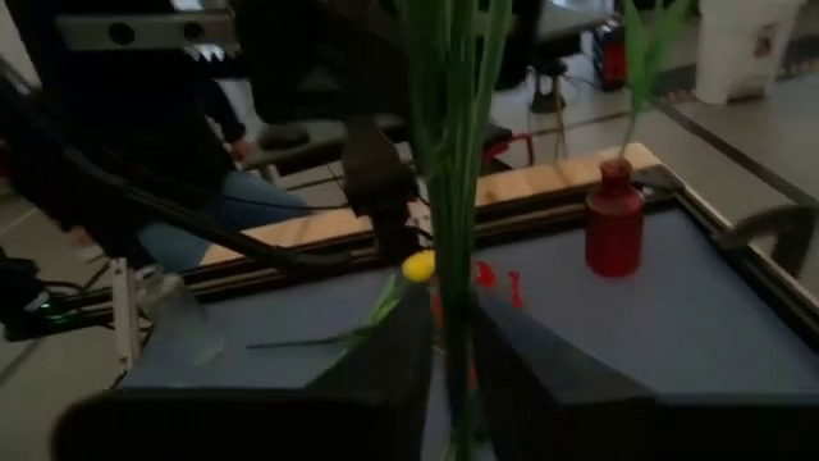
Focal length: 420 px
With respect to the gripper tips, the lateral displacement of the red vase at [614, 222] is 19.4 cm to the right.
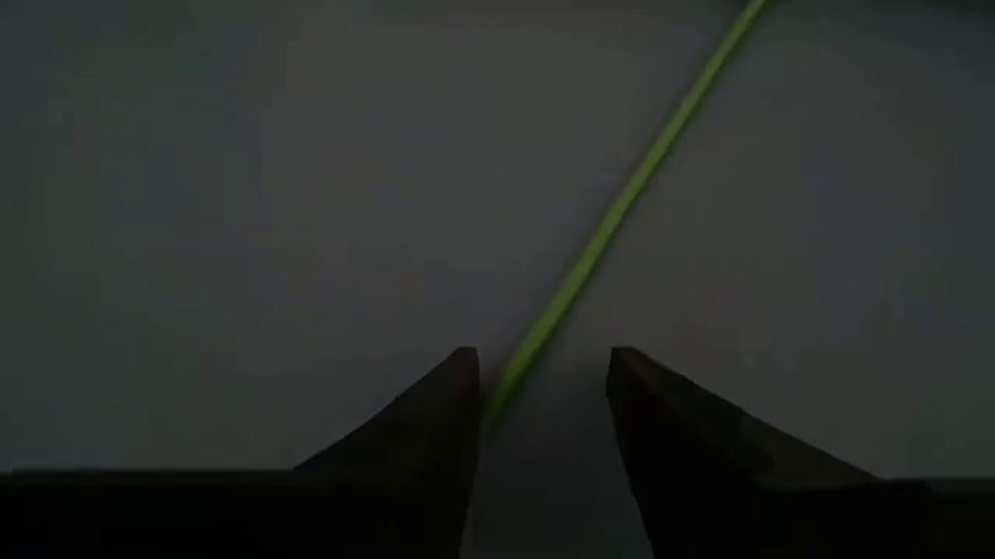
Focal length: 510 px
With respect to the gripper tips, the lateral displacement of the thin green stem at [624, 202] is 1.9 cm to the right.
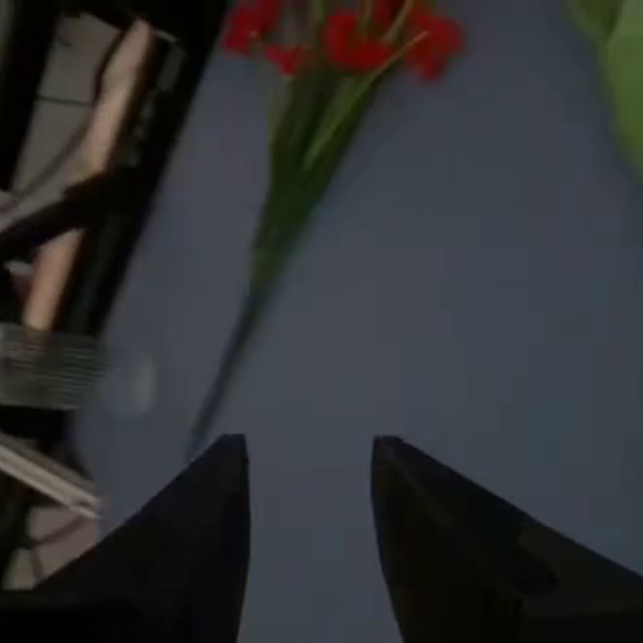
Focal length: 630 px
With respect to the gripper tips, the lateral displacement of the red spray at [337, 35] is 3.0 cm to the right.
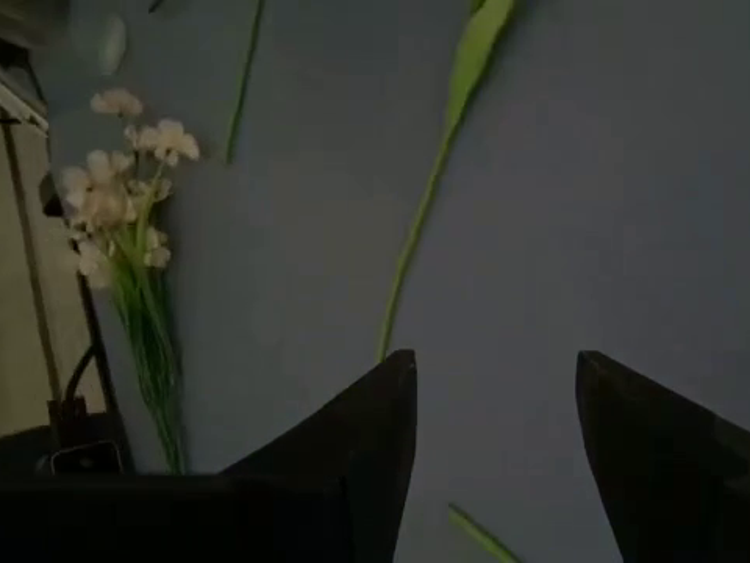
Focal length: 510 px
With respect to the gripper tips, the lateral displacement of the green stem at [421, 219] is 2.8 cm to the left.
